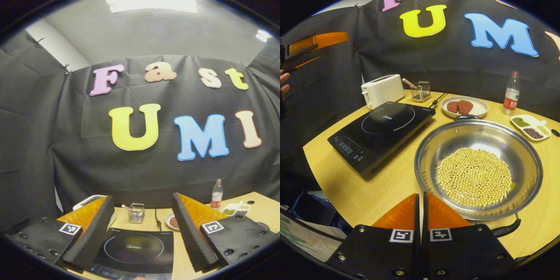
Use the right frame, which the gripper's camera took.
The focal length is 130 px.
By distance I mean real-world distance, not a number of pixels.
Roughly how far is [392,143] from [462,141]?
0.595ft

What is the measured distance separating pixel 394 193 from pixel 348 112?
3.421ft

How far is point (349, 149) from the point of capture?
0.988ft

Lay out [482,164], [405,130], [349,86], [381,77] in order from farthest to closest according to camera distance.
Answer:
[349,86] > [381,77] > [405,130] > [482,164]

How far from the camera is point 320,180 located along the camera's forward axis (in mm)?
274

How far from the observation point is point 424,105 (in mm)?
570

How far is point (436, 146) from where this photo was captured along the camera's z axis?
301mm

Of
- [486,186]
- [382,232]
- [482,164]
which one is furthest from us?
[482,164]

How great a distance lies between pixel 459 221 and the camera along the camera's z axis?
7.8 cm

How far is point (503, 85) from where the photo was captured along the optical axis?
0.477 m

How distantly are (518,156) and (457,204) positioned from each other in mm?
197

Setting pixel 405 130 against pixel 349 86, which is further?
pixel 349 86

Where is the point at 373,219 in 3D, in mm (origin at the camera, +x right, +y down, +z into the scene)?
(-92, 179, 196)

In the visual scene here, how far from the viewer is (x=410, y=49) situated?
0.594 metres

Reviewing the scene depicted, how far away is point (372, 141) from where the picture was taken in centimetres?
32.3

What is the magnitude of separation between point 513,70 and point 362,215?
2.634 ft

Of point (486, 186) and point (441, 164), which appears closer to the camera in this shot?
point (486, 186)

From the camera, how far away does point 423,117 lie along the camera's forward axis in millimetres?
395

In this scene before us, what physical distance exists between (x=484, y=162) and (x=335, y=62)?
118.0 centimetres

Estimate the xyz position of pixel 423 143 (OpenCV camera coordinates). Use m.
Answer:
(0.007, 0.008, 0.277)

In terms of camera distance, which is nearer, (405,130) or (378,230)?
(378,230)

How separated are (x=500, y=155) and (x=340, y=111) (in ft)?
3.945

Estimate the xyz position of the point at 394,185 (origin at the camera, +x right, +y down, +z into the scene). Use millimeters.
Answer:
(-56, 114, 266)
